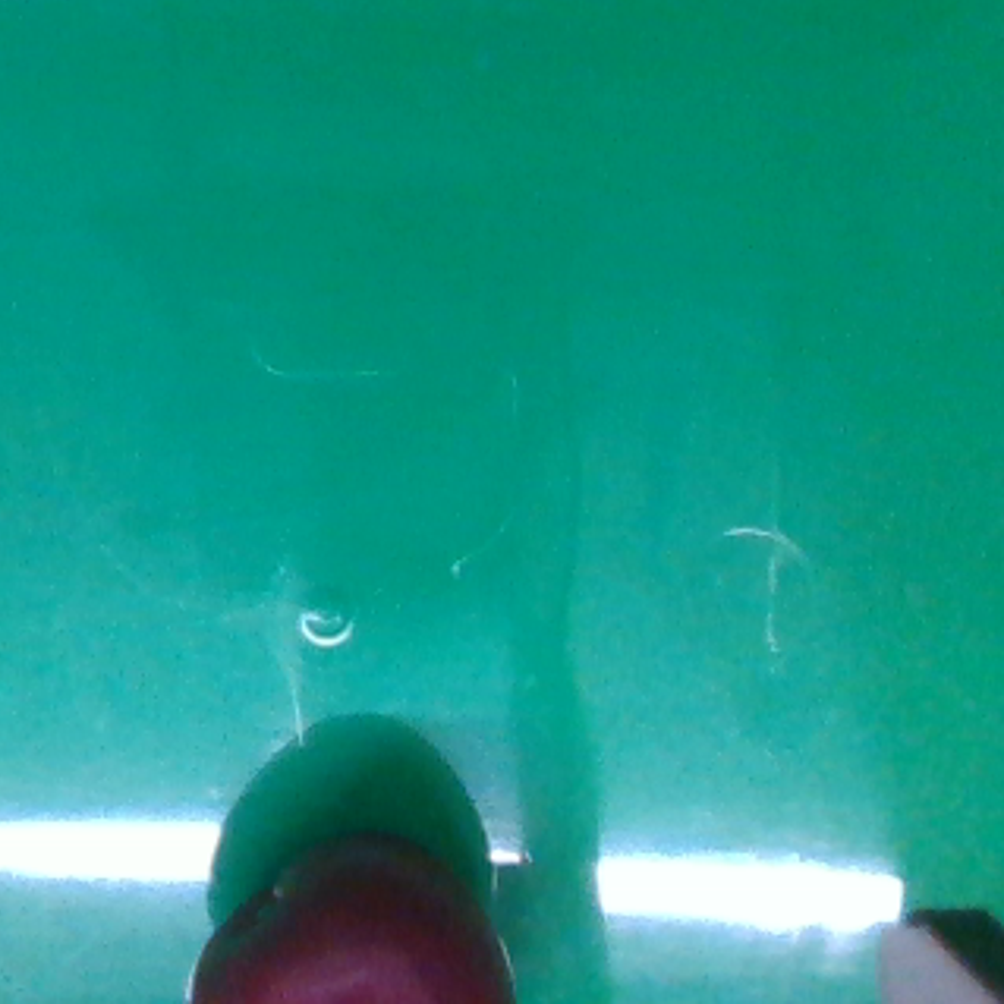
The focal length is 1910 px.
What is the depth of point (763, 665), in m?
0.341
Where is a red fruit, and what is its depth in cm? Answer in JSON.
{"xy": [366, 923], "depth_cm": 31.2}
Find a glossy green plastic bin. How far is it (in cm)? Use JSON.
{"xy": [39, 225], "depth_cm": 33.4}
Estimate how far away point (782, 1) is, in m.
0.322
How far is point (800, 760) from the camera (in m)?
0.343
